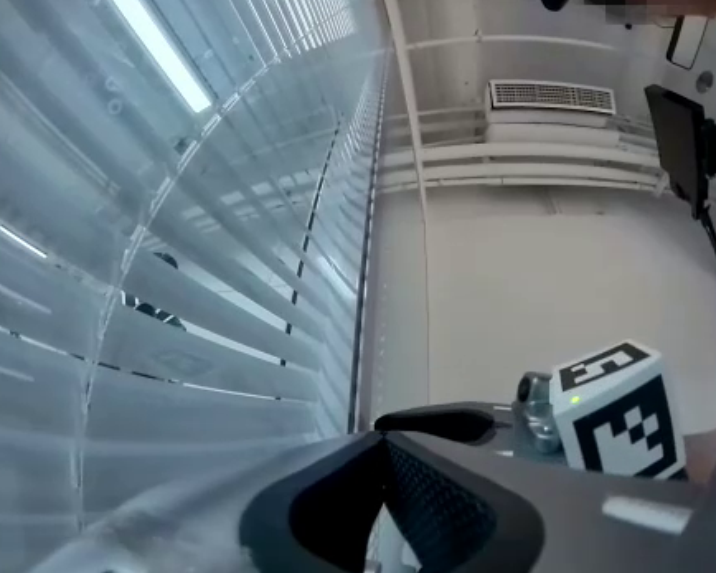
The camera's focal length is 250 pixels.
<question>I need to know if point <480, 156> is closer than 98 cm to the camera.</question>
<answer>No.</answer>
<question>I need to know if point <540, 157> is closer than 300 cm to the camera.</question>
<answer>Yes.</answer>
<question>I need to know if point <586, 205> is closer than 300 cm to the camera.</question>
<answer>Yes.</answer>
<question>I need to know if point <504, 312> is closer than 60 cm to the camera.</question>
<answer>No.</answer>
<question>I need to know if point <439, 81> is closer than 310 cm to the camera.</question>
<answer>Yes.</answer>
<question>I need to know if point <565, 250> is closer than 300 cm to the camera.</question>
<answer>Yes.</answer>
